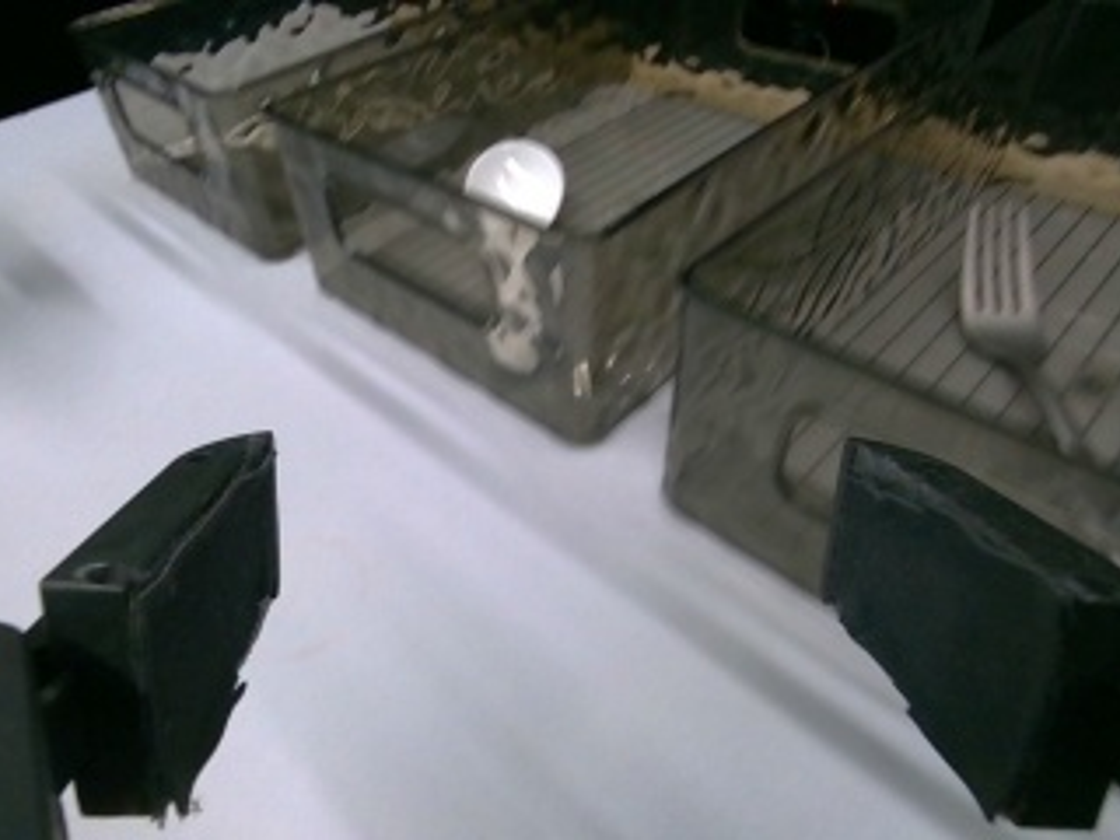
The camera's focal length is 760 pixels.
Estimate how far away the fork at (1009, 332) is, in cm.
25.7
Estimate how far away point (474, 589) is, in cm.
20.6
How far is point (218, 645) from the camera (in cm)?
7.7
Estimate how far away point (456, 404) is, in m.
0.259
